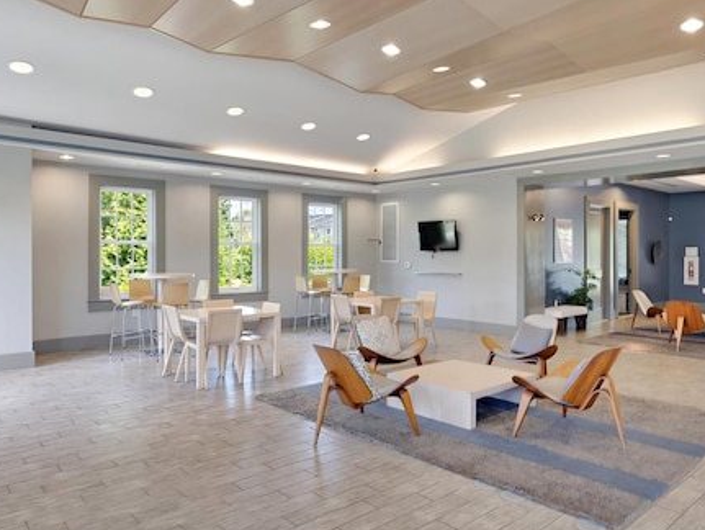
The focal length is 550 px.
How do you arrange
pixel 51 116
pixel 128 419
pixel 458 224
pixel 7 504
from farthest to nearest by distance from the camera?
pixel 458 224 > pixel 51 116 > pixel 128 419 > pixel 7 504

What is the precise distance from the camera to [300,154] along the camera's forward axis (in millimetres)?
8813

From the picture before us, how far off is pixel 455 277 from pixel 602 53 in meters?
5.49

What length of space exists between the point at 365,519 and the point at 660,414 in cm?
291

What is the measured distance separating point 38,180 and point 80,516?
599 centimetres

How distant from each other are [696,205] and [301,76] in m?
10.4

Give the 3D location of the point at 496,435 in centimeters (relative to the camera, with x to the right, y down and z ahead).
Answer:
(106, 125, 399)

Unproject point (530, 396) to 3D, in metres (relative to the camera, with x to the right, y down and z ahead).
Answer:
(1.26, 0.93, 3.79)

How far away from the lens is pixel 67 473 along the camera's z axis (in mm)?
3637

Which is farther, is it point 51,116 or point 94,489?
point 51,116

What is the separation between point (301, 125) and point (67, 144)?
285 centimetres

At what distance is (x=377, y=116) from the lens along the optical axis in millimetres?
7797

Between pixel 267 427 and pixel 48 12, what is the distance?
3.76 metres

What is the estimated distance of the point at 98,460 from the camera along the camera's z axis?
3.84 meters

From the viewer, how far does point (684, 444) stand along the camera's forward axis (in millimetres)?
3717

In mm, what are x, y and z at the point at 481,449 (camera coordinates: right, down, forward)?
(897, 1267, 3746)

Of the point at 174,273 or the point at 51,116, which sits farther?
the point at 174,273

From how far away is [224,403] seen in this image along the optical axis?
5.16 m

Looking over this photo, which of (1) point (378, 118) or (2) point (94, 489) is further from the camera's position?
(1) point (378, 118)

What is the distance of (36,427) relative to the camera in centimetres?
458

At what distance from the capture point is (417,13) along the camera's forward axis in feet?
13.7

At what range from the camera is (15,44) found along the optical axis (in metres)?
5.05

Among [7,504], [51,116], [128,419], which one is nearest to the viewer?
[7,504]
